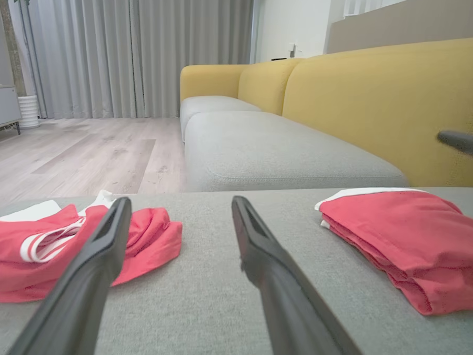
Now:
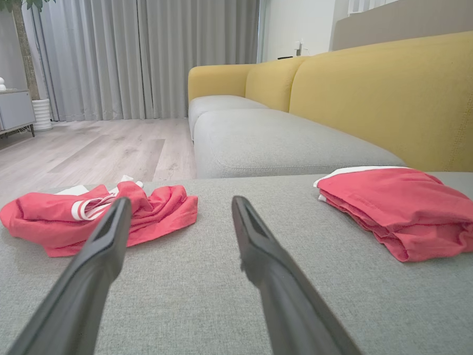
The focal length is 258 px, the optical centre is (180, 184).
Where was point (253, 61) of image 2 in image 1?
[246, 61]
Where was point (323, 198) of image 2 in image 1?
[326, 224]
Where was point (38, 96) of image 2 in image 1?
[24, 92]
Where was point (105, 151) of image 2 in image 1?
[93, 151]
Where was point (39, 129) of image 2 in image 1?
[25, 126]
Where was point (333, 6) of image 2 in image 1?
[328, 8]
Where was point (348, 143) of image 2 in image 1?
[345, 151]
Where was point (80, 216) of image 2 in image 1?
[30, 257]
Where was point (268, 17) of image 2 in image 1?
[262, 17]
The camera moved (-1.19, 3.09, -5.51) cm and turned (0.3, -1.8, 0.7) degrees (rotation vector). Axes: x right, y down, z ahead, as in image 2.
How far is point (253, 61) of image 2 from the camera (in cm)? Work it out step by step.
Same point in image 1: (246, 61)
Lens distortion: small
Corrected for the turn = (246, 61) rotated by (-0.3, 1.8, -0.7) degrees = (253, 61)
Shift in x = 253 - 253 = 0 px, too small to triangulate
Depth ≈ 349.5 cm
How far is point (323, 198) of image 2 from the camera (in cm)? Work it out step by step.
Same point in image 1: (326, 224)
Lens distortion: small
Corrected for the turn = (326, 224) rotated by (-0.3, 1.8, -0.7) degrees = (338, 224)
Shift in y = 224 - 198 = 26 px
Pixels from centre = 224 - 184 = 40 px
Depth = (focal length · move down - pixels from centre · move ahead) / shift = (258 · 3.09 - 40 · (-5.51)) / 26 = (797.22 - (-220.4)) / 26 = 1017.62 / 26 = 39.1 cm
